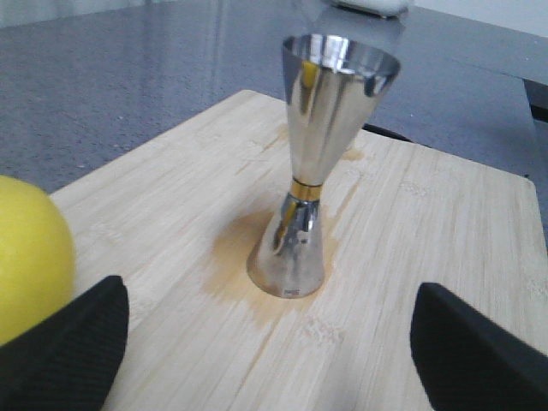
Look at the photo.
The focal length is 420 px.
> Would the lemon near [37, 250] get closer to the centre if the camera's view shifted right?
no
> If you nudge a selection box from the lemon to the jigger on this image using arrow keys, do you press right or left?
right
> Viewed upside down, would the lemon look higher in the photo than the jigger?
yes
